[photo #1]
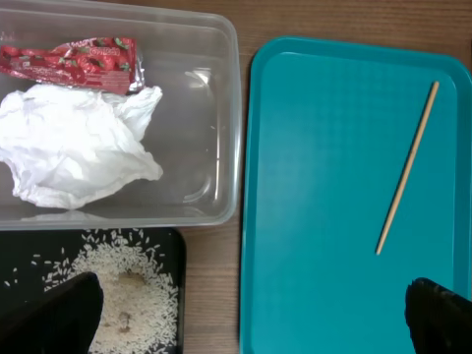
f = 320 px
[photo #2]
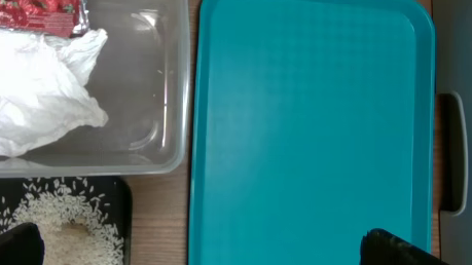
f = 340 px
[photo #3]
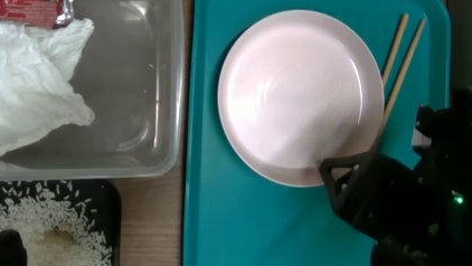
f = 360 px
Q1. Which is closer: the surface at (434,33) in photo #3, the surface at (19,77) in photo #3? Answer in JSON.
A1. {"estimate": "surface at (19,77) in photo #3"}

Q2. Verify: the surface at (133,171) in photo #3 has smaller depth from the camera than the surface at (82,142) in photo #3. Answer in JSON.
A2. {"estimate": true}

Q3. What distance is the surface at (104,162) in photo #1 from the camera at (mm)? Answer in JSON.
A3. {"estimate_mm": 342}

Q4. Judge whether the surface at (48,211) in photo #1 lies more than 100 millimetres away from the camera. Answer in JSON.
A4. {"estimate": true}

